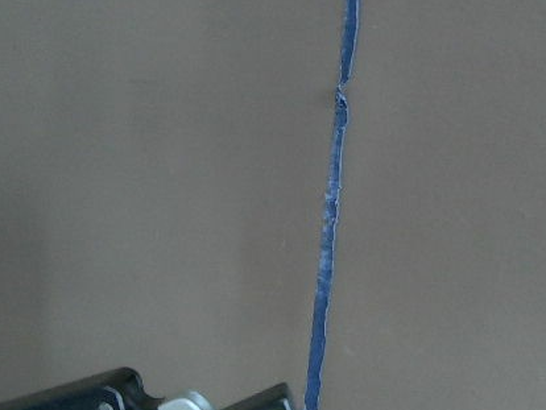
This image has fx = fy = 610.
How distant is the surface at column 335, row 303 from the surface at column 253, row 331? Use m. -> 0.06
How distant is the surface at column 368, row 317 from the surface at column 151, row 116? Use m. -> 0.19
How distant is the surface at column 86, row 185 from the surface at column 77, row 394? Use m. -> 0.28
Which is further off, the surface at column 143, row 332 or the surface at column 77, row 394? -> surface at column 143, row 332
